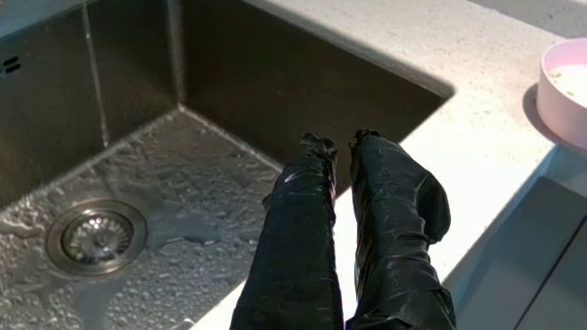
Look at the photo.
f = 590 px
width check, the drain near (97, 232) vs 9.4 in: is it wider -> No
